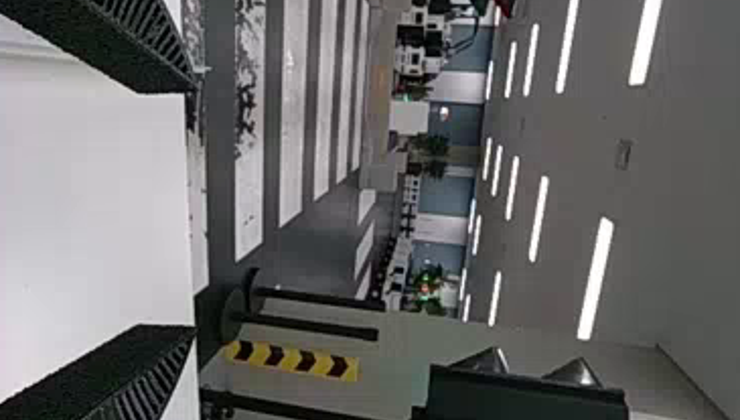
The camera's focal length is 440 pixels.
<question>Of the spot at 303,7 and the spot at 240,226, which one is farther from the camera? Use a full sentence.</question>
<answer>For the spot at 240,226 versus the spot at 303,7, the deeper object is the spot at 303,7.</answer>
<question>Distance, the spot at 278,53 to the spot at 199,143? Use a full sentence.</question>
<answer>The segment joining the spot at 278,53 and the spot at 199,143 has a length of 1.15 m.</answer>
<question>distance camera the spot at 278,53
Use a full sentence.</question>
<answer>In this image, the depth of the spot at 278,53 is roughly 2.93 m.</answer>
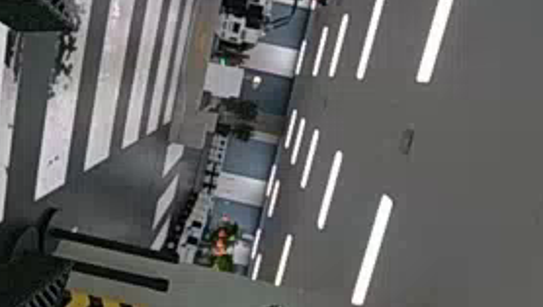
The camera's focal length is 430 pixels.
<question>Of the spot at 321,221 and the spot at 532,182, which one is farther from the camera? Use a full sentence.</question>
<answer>For the spot at 532,182 versus the spot at 321,221, the deeper object is the spot at 321,221.</answer>
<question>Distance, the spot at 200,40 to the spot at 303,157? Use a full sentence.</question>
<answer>The segment joining the spot at 200,40 and the spot at 303,157 has a length of 3.90 m.</answer>
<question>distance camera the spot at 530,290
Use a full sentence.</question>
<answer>In this image, the depth of the spot at 530,290 is roughly 2.28 m.</answer>
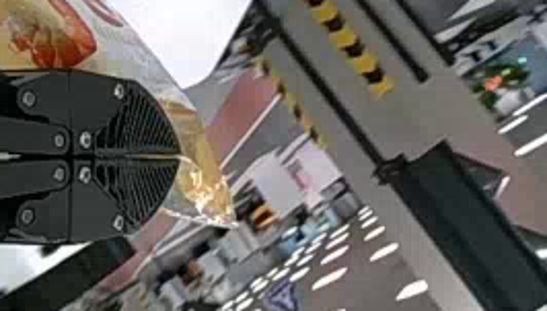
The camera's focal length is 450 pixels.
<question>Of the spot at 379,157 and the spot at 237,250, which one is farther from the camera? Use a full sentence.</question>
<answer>For the spot at 237,250 versus the spot at 379,157, the deeper object is the spot at 237,250.</answer>
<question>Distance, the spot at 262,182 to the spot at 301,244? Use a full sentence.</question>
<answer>The segment joining the spot at 262,182 and the spot at 301,244 has a length of 5.95 m.</answer>
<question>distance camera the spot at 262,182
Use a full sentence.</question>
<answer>In this image, the depth of the spot at 262,182 is roughly 7.21 m.</answer>
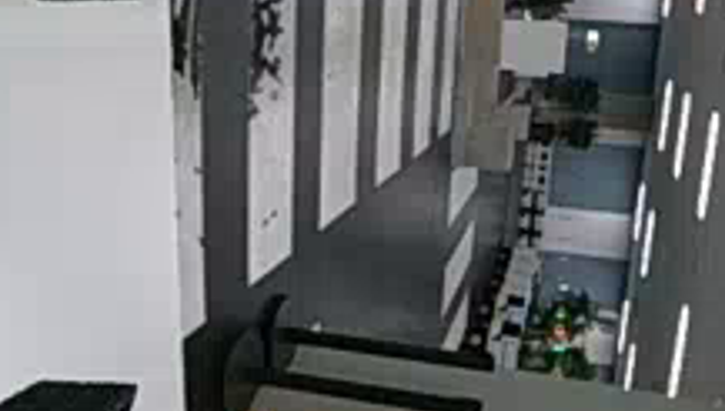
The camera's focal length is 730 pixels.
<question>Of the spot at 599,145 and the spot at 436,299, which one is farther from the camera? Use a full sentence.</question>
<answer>For the spot at 436,299 versus the spot at 599,145, the deeper object is the spot at 599,145.</answer>
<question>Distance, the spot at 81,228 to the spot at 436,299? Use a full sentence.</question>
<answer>The segment joining the spot at 81,228 and the spot at 436,299 has a length of 6.33 m.</answer>
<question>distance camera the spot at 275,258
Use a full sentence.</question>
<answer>In this image, the depth of the spot at 275,258 is roughly 2.92 m.</answer>
